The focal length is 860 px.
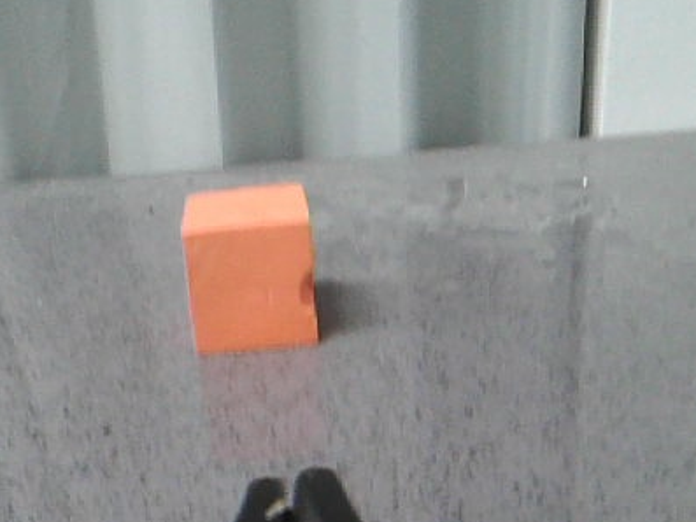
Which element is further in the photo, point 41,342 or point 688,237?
point 688,237

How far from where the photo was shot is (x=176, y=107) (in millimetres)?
719

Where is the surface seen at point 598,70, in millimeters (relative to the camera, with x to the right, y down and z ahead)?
(203, -154, 734)

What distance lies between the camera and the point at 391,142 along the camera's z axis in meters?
0.747

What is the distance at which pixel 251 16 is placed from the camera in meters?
0.698

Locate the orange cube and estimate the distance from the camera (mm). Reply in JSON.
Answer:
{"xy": [249, 267], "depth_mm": 396}

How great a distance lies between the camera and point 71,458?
1.082 feet

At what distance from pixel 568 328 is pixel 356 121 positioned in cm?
36.9

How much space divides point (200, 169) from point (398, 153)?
17.1 centimetres

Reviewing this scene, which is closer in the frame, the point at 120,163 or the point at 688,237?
the point at 688,237

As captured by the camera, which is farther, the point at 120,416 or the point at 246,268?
the point at 246,268

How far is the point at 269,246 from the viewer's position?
1.293 feet

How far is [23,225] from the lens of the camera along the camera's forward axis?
2.013 feet

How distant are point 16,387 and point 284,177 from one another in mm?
353

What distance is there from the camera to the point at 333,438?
13.22 inches

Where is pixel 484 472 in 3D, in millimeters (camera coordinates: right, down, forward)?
(49, 76, 312)

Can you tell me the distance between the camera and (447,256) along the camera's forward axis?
1.691 ft

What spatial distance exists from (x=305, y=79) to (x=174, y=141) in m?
0.122
